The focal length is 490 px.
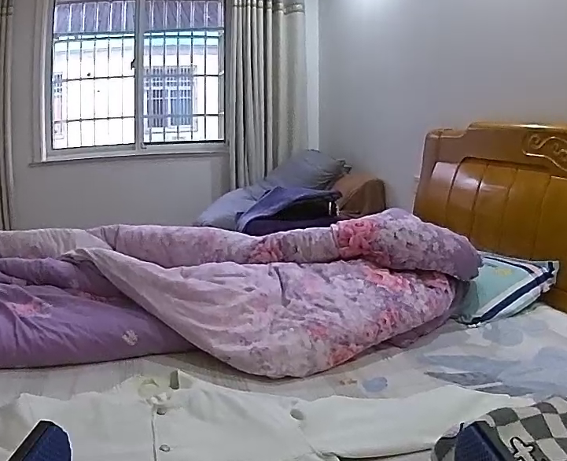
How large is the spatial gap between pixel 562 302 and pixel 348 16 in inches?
101.95

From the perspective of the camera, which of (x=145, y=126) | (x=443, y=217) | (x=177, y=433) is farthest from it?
(x=145, y=126)

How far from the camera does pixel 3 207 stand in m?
2.96

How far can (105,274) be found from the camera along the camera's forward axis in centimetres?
122.2

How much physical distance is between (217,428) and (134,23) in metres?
3.41

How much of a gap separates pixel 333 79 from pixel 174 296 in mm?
2817

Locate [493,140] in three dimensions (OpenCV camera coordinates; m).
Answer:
(0.855, -0.385, 1.828)

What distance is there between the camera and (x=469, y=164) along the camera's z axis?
1963 millimetres

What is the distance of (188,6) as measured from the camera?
3503 mm

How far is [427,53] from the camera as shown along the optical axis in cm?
240.5

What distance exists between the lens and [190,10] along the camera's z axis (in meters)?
3.51

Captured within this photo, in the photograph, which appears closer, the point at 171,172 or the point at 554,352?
the point at 554,352

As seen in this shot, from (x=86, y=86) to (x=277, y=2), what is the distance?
1609 millimetres

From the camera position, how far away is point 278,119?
12.046ft

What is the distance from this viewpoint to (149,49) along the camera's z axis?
343.9 centimetres

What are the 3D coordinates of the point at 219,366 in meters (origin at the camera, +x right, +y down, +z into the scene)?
(-0.141, 0.302, 1.039)

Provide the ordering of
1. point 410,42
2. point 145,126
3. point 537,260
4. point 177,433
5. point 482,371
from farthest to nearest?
point 145,126
point 410,42
point 537,260
point 482,371
point 177,433

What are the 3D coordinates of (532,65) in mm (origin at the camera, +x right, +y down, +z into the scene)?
(1005, -694, 1704)

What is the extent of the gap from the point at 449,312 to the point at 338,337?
420 millimetres

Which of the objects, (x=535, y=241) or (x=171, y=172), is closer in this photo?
(x=535, y=241)

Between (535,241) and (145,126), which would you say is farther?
(145,126)

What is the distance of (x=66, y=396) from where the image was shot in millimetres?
868

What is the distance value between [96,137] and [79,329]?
8.835 ft
